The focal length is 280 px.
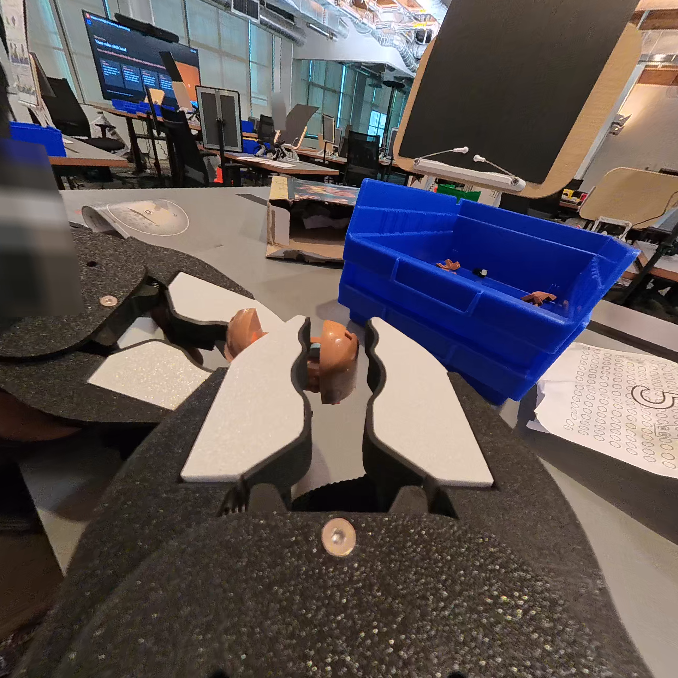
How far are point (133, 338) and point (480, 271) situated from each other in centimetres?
47.1

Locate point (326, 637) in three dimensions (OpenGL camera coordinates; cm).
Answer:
(-0.2, -4.1, -4.0)

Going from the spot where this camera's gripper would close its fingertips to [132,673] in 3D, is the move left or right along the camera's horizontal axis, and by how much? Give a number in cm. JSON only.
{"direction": "left", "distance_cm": 2.6}

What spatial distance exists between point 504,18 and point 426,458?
0.765m

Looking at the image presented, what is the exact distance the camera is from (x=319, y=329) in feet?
1.073

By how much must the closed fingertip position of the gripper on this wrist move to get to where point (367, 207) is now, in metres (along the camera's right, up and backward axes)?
(0.029, 0.124, -0.142)

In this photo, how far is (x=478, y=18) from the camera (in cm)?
50.8

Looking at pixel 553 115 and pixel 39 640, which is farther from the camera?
pixel 553 115

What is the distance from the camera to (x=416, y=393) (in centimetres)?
8.6

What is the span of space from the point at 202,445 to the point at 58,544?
14.8 cm

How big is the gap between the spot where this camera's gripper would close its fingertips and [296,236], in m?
0.486

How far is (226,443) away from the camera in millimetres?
69

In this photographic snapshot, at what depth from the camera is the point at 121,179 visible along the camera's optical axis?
12.745 ft

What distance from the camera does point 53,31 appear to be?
450.5 cm

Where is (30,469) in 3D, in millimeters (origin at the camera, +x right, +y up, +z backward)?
(-179, -76, -165)

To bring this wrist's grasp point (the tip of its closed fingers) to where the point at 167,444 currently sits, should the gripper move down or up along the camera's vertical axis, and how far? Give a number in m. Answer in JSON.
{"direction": "down", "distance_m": 0.034}

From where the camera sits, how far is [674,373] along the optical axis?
10.53 inches

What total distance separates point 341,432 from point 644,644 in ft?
0.615

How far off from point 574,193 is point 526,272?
4.026 meters

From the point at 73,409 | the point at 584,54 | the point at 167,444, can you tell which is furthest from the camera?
the point at 584,54

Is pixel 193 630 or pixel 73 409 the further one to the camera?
pixel 73 409

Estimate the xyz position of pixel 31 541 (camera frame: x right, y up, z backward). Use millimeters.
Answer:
(-160, -105, -148)

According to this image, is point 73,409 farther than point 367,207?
No

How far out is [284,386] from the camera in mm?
87

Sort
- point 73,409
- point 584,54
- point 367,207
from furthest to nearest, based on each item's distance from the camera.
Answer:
point 584,54
point 367,207
point 73,409

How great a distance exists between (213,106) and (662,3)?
20.058 ft

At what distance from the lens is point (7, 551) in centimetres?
14.2
